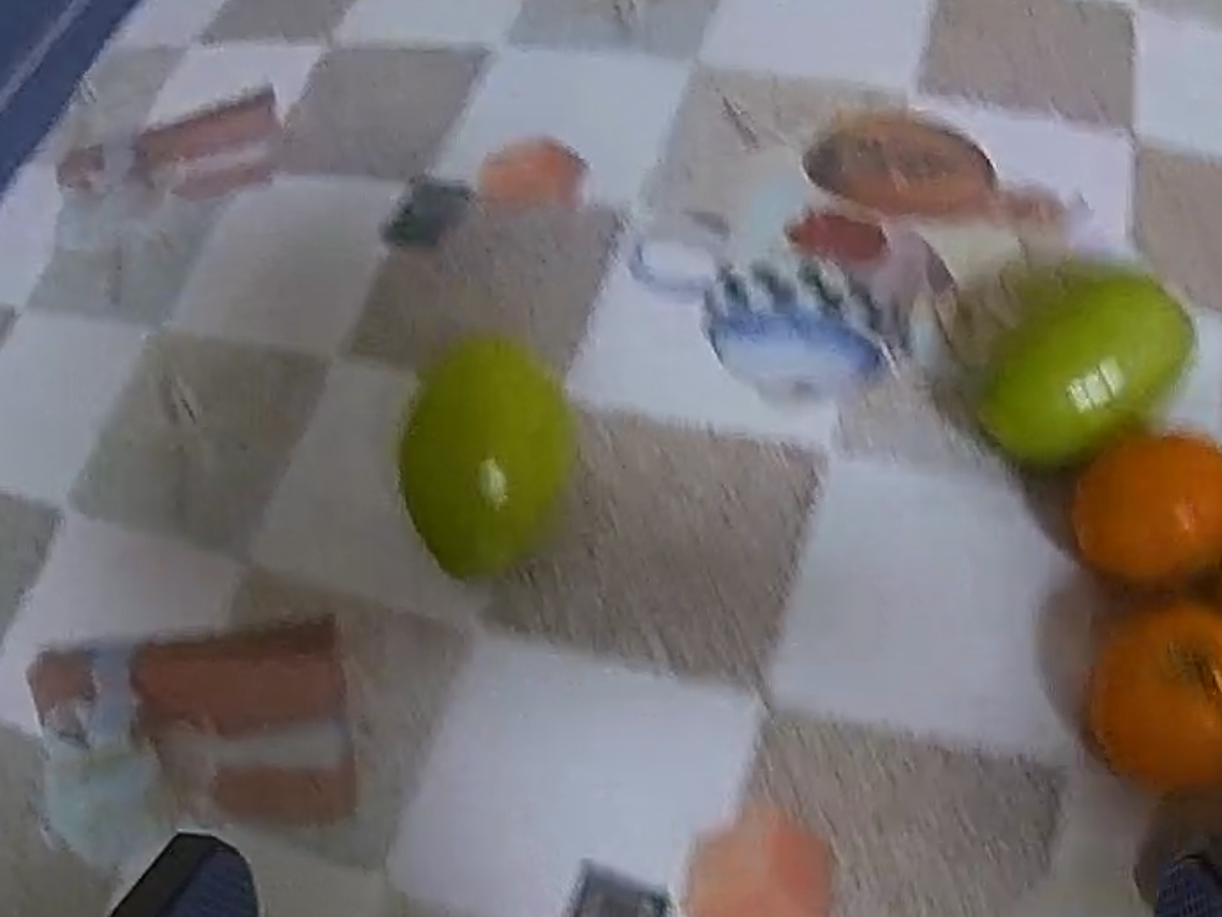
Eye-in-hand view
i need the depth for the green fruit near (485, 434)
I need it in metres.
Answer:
0.22 metres from the camera.
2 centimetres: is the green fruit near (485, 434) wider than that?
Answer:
yes
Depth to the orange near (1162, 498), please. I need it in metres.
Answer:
0.21 metres.
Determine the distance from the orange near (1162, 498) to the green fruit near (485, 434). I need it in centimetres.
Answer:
It's about 14 centimetres.
